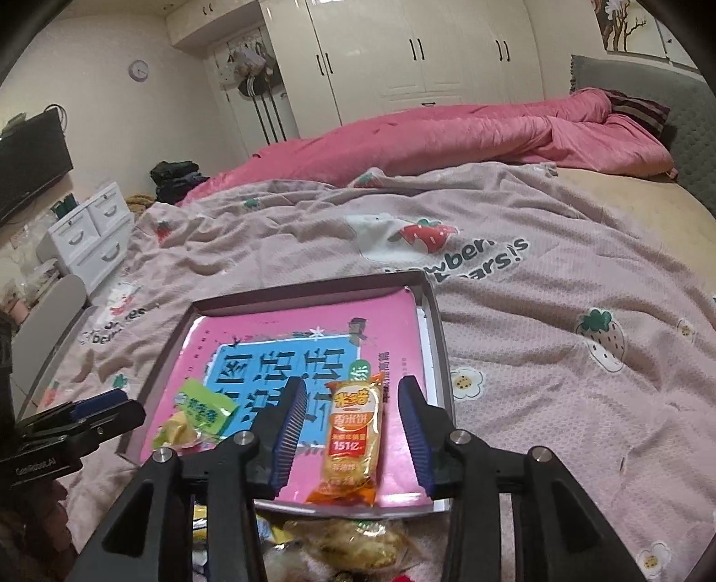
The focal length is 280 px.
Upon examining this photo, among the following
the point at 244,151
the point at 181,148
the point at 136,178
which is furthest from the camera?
the point at 244,151

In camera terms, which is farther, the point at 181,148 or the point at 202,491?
the point at 181,148

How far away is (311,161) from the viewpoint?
2.114 feet

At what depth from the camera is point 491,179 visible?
44.8 cm

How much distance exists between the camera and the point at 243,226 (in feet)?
1.626

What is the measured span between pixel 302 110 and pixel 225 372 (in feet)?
8.523

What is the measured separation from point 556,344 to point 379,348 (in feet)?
0.542

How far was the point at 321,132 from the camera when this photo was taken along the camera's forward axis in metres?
2.295

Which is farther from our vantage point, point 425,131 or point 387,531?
point 425,131

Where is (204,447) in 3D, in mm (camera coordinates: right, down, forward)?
(-140, 139, 198)

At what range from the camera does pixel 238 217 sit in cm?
56.6

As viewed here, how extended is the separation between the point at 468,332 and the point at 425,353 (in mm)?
49

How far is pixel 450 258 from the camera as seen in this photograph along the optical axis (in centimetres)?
32.1

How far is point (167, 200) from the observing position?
1.694 m

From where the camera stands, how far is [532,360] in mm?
202

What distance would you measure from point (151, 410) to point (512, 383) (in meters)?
0.360

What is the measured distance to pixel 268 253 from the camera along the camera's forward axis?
0.419 meters

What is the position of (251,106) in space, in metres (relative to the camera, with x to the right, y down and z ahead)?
(-1.208, -2.163, 2.578)

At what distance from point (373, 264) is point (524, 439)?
0.261 metres

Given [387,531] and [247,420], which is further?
[247,420]

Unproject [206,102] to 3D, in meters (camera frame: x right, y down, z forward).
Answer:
(-1.656, -2.139, 2.266)

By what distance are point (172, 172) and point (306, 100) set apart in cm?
130.9

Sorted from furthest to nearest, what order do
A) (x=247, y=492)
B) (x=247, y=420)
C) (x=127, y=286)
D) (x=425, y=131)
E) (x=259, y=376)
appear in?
(x=425, y=131), (x=127, y=286), (x=259, y=376), (x=247, y=420), (x=247, y=492)
